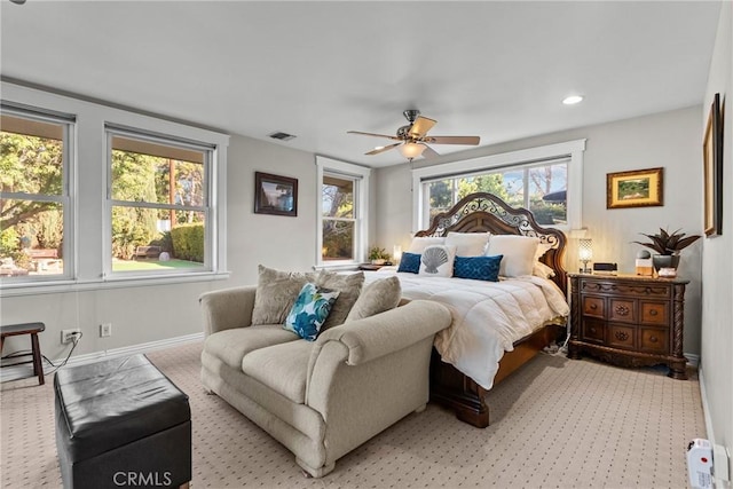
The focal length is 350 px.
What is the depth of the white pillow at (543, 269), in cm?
384.7
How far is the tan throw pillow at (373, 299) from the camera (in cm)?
224.2
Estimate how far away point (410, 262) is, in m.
4.055
